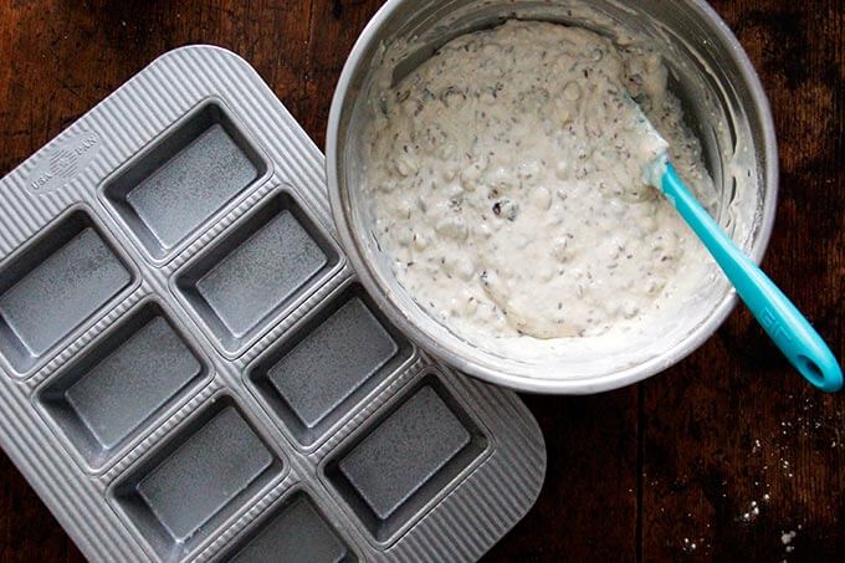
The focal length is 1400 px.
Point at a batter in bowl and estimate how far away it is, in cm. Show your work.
Location: (532, 185)
Edges: (383, 93), (689, 280)
Apparent size = √((689 − 383)² + (280 − 93)²) = 359 px
Actual size ≈ 23.3 cm
Distance from the camera = focal length × actual size ÷ apparent size = 1400 × 23.3 ÷ 359 = 90.9 cm
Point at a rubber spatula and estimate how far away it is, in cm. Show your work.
Location: (747, 277)
Edges: (628, 98), (836, 389)
Apparent size = √((836 − 628)² + (389 − 98)²) = 358 px
Actual size ≈ 20.4 cm
Distance from the camera = focal length × actual size ÷ apparent size = 1400 × 20.4 ÷ 358 = 79.8 cm
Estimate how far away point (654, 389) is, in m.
0.985
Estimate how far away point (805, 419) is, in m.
0.987
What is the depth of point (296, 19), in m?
0.991
